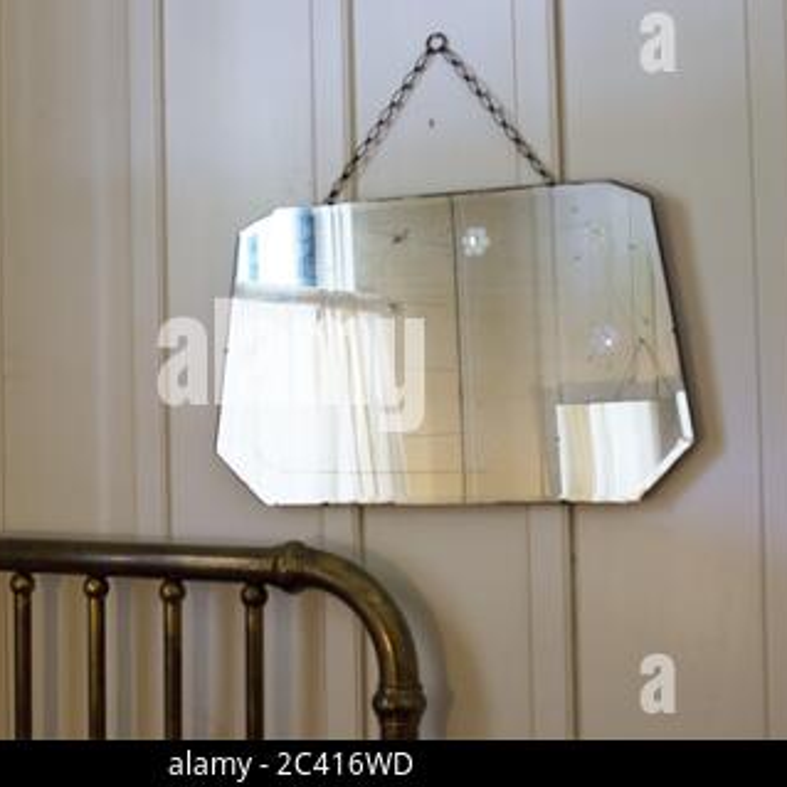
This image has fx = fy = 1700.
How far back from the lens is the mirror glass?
2.16 metres
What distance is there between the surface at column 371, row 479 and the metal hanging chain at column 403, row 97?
0.50 metres
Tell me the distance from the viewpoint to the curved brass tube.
2.23 metres
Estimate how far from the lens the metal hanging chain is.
2.22 metres
